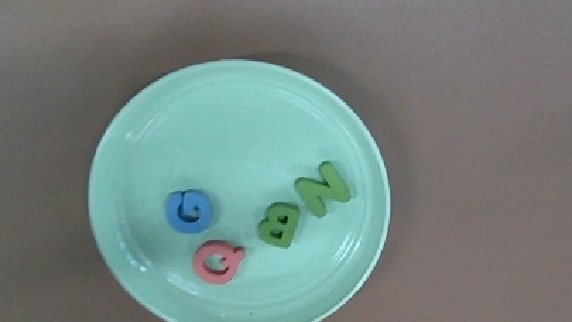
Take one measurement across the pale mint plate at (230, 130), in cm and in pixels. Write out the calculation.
Real size ≈ 19.6 cm
Edges: (89, 200), (389, 200)
Apparent size = 389 - 89 = 300 px
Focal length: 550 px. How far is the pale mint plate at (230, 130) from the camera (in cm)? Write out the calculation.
Distance from the camera = focal length * real size / apparent size = 550 * 19.6 / 300 = 35.9 cm
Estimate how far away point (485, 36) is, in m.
0.361
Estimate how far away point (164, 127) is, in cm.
36.0
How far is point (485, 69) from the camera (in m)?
0.369
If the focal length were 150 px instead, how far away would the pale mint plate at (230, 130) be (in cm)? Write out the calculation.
Distance from the camera = focal length * real size / apparent size = 150 * 19.6 / 300 = 9.8 cm
